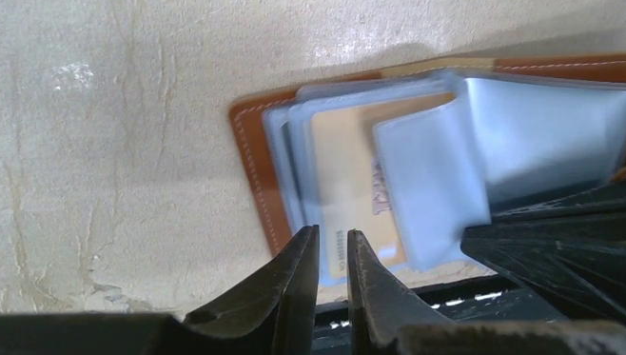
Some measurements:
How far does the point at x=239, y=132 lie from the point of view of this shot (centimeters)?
approximately 15.7 cm
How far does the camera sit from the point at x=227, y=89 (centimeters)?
approximately 14.7 cm
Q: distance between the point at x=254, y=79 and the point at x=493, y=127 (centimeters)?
approximately 9.1 cm
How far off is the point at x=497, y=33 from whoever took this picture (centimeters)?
approximately 14.8 cm
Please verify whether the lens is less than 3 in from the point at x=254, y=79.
no
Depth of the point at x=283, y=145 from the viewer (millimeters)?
approximately 157 mm
